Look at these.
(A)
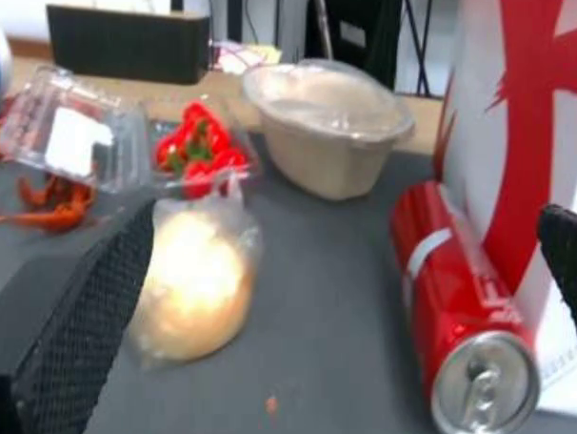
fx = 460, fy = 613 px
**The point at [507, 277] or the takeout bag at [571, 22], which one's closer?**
takeout bag at [571, 22]

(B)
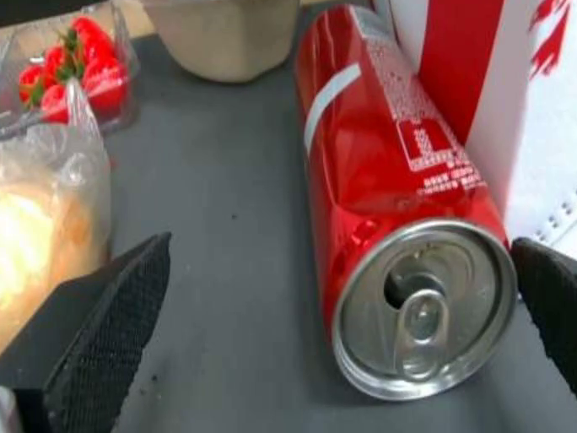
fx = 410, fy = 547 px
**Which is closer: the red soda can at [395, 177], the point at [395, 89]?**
red soda can at [395, 177]

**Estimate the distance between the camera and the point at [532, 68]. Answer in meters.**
0.107

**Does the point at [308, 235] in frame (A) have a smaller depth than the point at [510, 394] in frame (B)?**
no

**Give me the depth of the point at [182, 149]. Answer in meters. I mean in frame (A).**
0.456

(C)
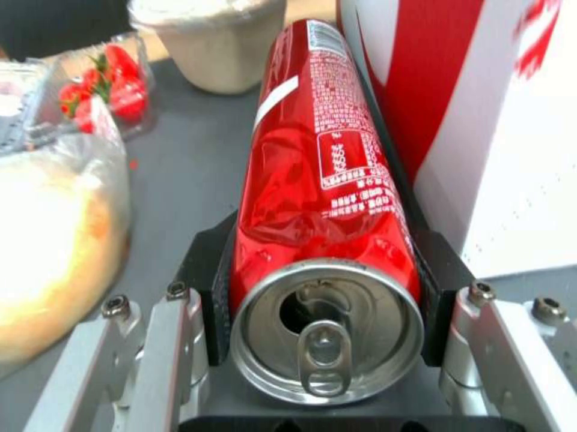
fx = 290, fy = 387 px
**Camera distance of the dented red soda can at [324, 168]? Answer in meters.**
0.093

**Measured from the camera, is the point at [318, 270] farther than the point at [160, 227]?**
no

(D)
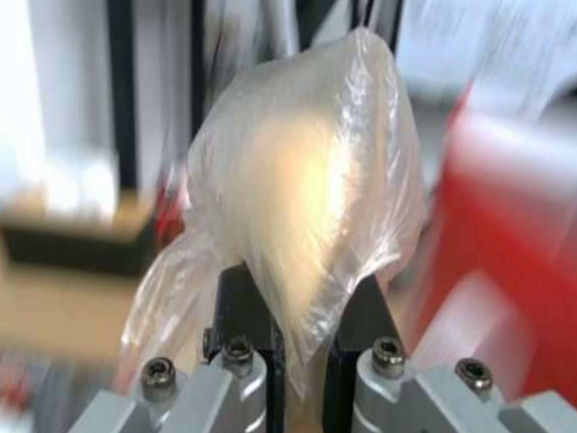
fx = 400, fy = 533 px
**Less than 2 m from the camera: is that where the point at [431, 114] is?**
no

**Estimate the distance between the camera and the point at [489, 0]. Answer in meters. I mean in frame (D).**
2.269

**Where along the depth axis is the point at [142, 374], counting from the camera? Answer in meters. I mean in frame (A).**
0.266

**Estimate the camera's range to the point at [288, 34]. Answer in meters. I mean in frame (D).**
1.118

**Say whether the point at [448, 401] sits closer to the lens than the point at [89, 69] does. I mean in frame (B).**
yes

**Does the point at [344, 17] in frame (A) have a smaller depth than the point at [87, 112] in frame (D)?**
no

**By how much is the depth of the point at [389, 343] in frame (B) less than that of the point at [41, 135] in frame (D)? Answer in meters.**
0.572

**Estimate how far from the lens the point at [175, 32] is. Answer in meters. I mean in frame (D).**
1.164

